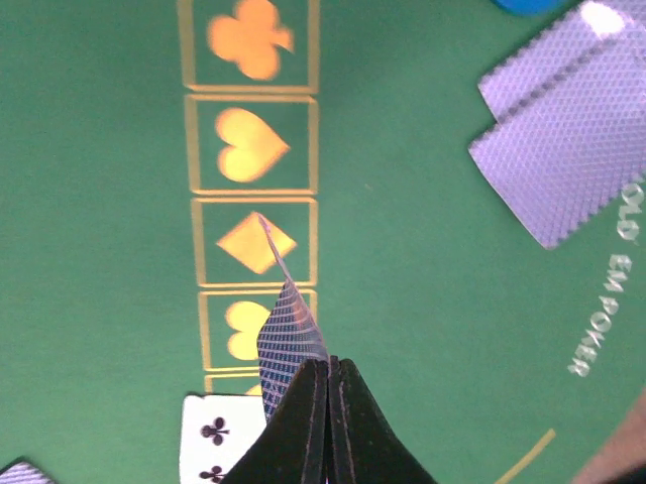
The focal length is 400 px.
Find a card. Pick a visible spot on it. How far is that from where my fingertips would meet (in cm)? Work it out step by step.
Where the fingertips would meet: pixel (327, 384), depth ≈ 9.5 cm
Card: pixel (561, 156), depth ≈ 18.6 cm
Ahead = object depth - fingertip depth = 18.6 - 9.5 = 9.1 cm
Right of the fingertips ≈ 11.3 cm
Down from the fingertips ≈ -7.5 cm
Total distance = sqrt(ahead^2 + right^2 + down^2) = sqrt(9.1^2 + 11.3^2 + (-7.5)^2) = 16.3 cm
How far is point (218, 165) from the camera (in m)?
0.179
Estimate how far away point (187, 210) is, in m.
0.182
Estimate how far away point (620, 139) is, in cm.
18.7
